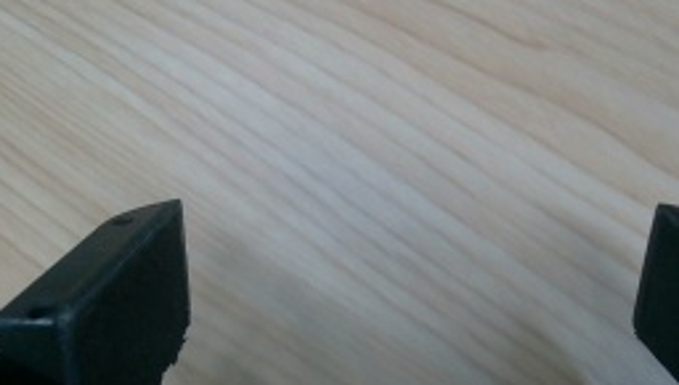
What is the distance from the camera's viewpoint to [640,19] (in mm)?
159

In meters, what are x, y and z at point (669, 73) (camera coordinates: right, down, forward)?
(0.086, -0.031, 0.149)

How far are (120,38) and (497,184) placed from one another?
0.345 ft

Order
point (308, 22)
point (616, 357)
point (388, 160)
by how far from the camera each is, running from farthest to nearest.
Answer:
point (308, 22)
point (388, 160)
point (616, 357)

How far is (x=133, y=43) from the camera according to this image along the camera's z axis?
0.510 ft

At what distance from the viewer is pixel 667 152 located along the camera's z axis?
0.446 ft

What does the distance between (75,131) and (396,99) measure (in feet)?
0.26

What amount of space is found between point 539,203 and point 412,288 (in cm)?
3.6

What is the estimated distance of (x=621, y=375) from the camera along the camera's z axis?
110 millimetres

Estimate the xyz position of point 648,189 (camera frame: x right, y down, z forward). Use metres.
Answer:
(0.071, -0.001, 0.131)

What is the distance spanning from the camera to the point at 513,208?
129mm

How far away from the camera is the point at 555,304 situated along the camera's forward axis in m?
0.12

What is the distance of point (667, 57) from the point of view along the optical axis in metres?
0.15

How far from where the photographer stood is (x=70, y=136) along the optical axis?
0.14 meters

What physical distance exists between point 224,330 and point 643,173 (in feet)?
0.33

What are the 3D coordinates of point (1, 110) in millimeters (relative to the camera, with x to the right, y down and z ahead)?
(-83, -20, 144)

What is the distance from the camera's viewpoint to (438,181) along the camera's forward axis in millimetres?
132

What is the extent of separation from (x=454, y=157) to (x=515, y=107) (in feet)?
0.07

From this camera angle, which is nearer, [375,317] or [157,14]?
[375,317]

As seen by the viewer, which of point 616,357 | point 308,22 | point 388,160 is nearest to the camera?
point 616,357

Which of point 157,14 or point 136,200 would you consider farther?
point 157,14

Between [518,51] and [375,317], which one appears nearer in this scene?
[375,317]

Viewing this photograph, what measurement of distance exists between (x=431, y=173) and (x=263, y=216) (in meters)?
0.04
